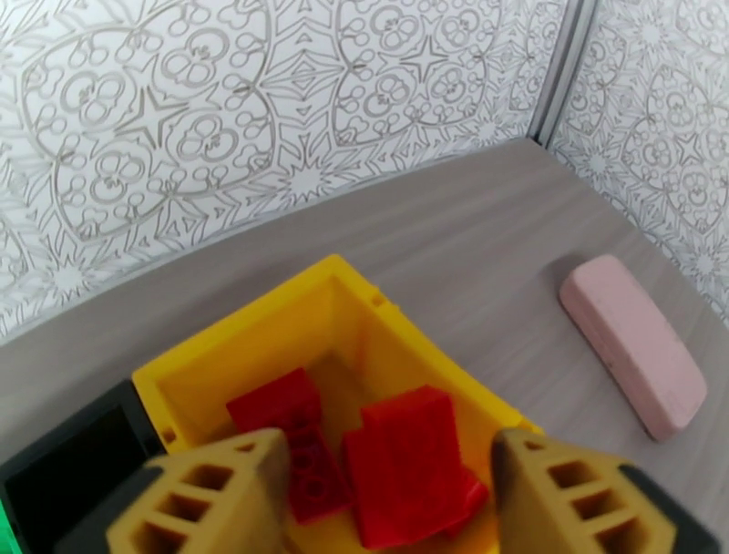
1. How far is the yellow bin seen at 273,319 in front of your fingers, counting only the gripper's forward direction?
82 mm
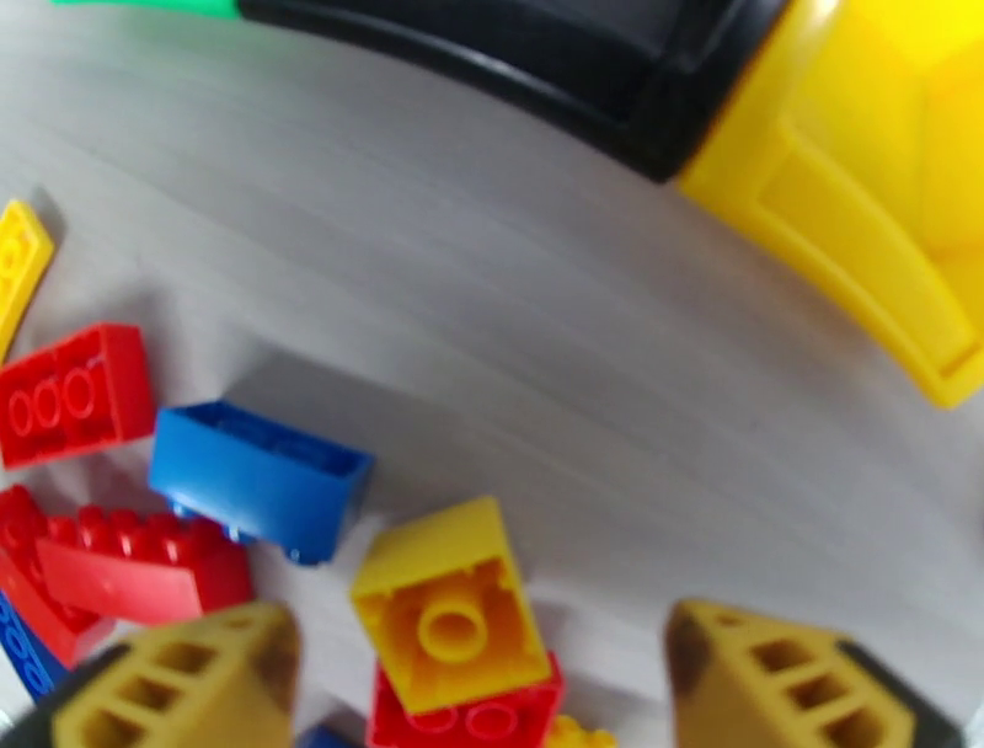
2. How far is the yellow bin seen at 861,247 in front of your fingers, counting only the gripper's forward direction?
38 mm
